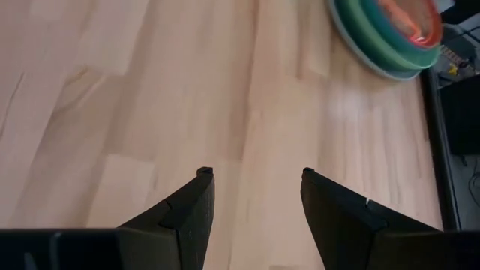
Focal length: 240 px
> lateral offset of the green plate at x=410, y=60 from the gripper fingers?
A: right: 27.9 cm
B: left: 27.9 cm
A
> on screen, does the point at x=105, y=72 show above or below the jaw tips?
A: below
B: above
B
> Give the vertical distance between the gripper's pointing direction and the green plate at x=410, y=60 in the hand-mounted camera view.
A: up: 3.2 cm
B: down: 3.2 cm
A
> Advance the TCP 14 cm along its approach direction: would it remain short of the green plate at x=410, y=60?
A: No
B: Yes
B
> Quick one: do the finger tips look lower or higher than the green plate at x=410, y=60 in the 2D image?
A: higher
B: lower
B
